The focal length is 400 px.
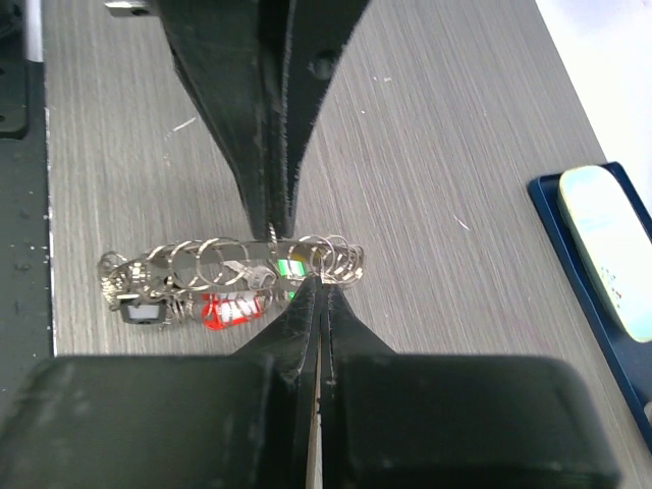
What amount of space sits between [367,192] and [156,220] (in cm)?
19.4

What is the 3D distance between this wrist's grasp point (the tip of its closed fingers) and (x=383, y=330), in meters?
0.214

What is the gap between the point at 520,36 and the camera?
0.606 m

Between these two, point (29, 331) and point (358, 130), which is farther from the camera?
point (358, 130)

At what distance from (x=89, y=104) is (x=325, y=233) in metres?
0.218

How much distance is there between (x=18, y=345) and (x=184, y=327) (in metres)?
0.099

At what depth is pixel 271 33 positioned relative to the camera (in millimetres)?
96

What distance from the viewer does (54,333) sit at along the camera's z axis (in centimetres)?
25.5

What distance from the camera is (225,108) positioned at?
4.35 inches

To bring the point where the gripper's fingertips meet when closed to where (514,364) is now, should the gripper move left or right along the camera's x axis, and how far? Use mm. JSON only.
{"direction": "right", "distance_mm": 19}

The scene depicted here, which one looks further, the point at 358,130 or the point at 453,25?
the point at 453,25

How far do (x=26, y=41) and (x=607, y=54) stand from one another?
2.435ft

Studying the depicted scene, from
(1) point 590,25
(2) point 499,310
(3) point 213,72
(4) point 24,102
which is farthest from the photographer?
(1) point 590,25

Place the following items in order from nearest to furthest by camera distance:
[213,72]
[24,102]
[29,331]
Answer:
[213,72]
[29,331]
[24,102]

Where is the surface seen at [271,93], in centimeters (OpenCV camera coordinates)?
(-1.6, -4.2, 11.1)

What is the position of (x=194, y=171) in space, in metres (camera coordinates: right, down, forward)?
(-0.110, -0.060, 0.329)

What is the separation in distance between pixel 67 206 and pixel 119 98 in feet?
0.337

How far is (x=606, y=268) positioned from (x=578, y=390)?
55.7 cm

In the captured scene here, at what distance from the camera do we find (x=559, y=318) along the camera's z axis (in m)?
0.440

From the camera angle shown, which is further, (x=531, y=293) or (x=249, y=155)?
(x=531, y=293)

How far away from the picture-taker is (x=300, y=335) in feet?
0.304

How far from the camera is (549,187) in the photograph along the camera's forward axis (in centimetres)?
48.5

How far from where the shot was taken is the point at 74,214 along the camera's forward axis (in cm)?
28.3

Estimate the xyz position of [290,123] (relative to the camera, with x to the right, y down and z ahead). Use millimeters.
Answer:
(-11, -37, 121)

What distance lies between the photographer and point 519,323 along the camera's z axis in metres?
0.414

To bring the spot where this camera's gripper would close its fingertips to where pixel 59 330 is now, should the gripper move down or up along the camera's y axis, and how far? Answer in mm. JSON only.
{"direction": "down", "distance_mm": 38}

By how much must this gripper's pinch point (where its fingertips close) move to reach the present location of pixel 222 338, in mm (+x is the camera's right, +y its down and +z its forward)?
(-75, 52, 145)
